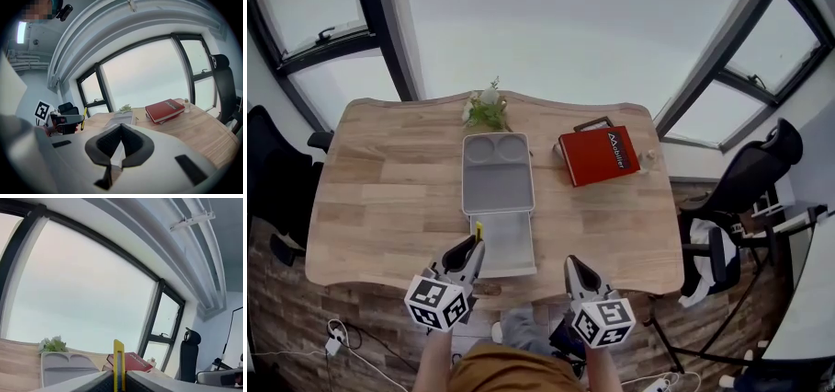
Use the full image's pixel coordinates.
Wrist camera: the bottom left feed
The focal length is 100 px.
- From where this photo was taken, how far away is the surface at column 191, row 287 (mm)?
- Approximately 1623 millimeters.
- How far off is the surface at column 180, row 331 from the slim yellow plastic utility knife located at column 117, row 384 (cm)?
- About 219.1 centimeters.
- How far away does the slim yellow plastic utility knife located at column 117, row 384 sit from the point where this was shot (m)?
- The depth is 0.083 meters.
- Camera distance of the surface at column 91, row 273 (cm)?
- Around 101.6 centimeters.
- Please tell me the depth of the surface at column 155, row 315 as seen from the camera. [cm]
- I'd estimate 142.8 centimeters.
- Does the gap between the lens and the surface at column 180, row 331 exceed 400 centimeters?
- nope
